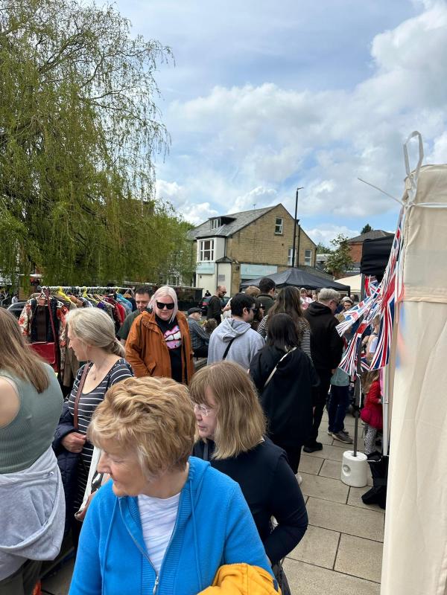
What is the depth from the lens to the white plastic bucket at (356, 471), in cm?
409.8
